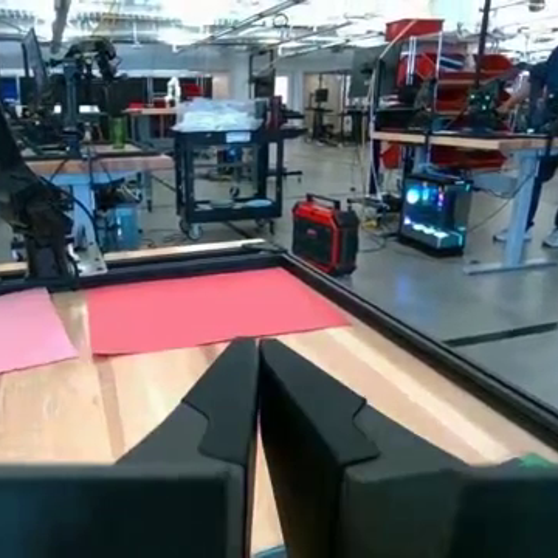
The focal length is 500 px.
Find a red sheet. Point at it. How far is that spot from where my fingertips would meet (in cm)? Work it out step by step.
Where the fingertips would meet: pixel (263, 364), depth ≈ 10.9 cm
Red sheet: pixel (151, 316), depth ≈ 63.7 cm
Ahead = object depth − fingertip depth = 63.7 − 10.9 = 52.8 cm
Right of the fingertips ≈ -9.1 cm
Down from the fingertips ≈ 3.0 cm
Straight-line distance = √(ahead² + right² + down²) = √(52.8² + (-9.1)² + 3.0²) = 53.7 cm
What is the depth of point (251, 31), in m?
4.448
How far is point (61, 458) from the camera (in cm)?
38.6
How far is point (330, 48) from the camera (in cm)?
452.9
